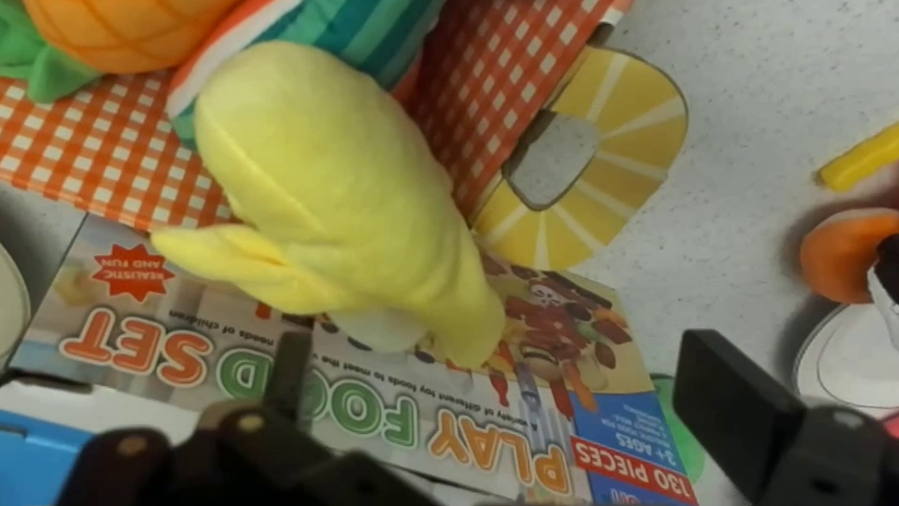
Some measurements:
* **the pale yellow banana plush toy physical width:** 9cm
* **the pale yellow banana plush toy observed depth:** 18cm
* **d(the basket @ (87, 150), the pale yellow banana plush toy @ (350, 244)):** 12cm
